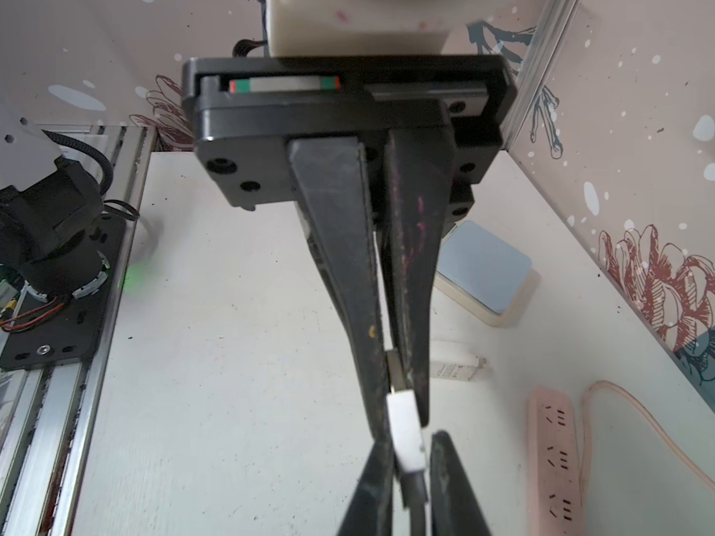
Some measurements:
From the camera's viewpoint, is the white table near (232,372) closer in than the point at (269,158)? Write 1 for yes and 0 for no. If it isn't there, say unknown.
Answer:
0
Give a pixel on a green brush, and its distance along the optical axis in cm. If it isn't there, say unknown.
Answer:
unknown
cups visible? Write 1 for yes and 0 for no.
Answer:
0
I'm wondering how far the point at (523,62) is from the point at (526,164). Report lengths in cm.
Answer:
20.7 cm
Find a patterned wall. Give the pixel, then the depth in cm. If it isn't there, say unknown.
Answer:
(666,182), 49.0 cm
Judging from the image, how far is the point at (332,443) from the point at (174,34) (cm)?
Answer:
59.5 cm
